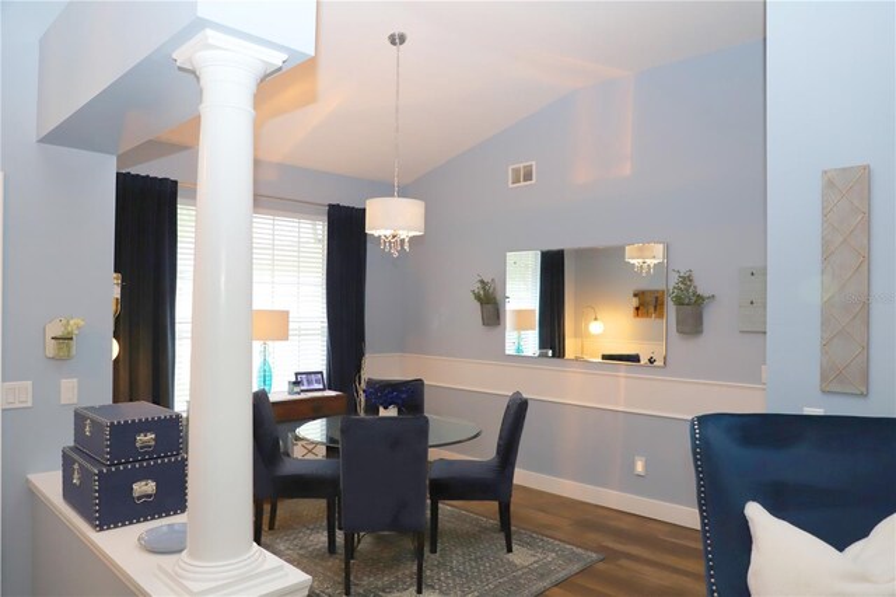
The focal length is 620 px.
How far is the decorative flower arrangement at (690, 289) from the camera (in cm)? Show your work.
Edges: (669, 296), (715, 296)
Physical span ≈ 32.5 cm
Span in pixels = 715 - 669 = 46 px
Depth = focal length * physical span / span in pixels = 620 * 32.5 / 46 = 438.0 cm
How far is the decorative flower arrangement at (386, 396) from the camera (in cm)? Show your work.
Edges: (364, 395), (409, 395)
Physical span ≈ 31.8 cm
Span in pixels = 409 - 364 = 45 px
Depth = focal length * physical span / span in pixels = 620 * 31.8 / 45 = 438.1 cm
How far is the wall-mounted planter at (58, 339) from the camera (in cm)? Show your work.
Edges: (59, 317), (59, 360)
Physical span ≈ 19.3 cm
Span in pixels = 360 - 317 = 43 px
Depth = focal length * physical span / span in pixels = 620 * 19.3 / 43 = 278.3 cm
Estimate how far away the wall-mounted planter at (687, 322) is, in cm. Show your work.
Edges: (688, 304), (688, 335)
Physical span ≈ 21.4 cm
Span in pixels = 335 - 304 = 31 px
Depth = focal length * physical span / span in pixels = 620 * 21.4 / 31 = 428.0 cm
